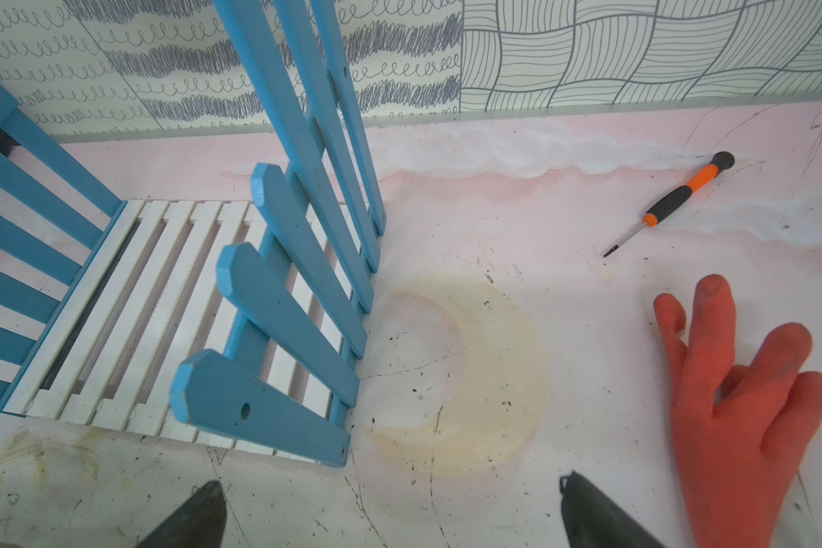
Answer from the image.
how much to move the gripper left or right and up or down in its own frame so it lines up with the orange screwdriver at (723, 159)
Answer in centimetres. The gripper should go 28.0 cm to the right and 5.9 cm up.
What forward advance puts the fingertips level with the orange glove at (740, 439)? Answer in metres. Something like 0.078 m.
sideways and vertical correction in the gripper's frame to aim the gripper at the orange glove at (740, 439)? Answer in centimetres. The sideways and vertical offset from the gripper's axis to the orange glove at (740, 439) is 19.3 cm to the right and 6.1 cm down.
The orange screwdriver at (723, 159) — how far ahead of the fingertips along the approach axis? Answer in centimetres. Approximately 24.9 cm.
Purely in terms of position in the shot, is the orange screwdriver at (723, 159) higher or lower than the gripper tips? In the shot, the orange screwdriver at (723, 159) appears higher than the gripper tips.
